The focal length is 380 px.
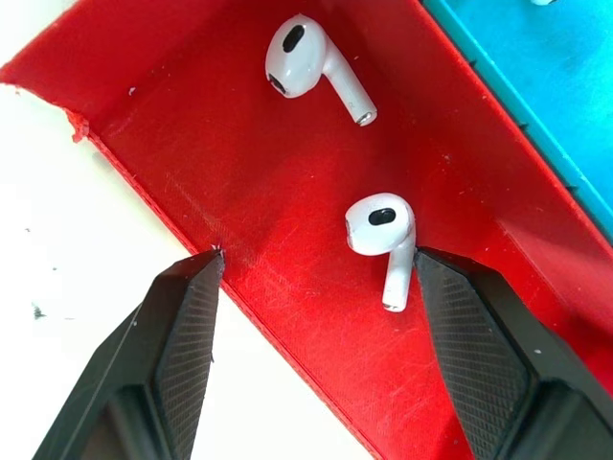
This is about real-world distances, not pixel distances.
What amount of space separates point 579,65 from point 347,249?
8.7 cm

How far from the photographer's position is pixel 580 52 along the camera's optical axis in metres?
0.11

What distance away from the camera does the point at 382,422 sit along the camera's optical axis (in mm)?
124

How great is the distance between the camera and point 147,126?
4.45 inches

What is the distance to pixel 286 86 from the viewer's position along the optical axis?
103 mm

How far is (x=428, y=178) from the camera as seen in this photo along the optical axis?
0.384 ft

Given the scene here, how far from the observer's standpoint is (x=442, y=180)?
11.7 cm

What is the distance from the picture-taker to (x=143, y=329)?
6.6 cm

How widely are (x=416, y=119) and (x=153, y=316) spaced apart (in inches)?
3.62

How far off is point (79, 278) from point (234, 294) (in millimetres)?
49

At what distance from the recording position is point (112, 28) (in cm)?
8.5

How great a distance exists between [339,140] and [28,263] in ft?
0.34

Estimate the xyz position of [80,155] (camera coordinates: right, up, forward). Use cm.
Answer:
(-6.7, 2.3, 11.3)

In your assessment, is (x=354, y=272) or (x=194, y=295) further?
(x=354, y=272)

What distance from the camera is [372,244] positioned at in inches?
4.34

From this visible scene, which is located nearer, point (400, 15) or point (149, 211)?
point (400, 15)

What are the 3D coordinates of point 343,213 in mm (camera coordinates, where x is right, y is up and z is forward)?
(13, 5, 118)

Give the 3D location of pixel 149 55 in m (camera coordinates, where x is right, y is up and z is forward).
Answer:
(-0.042, 0.049, 0.104)

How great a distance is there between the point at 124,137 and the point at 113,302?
0.168ft

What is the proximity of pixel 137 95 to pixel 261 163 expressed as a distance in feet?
0.14

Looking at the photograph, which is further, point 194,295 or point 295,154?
point 295,154
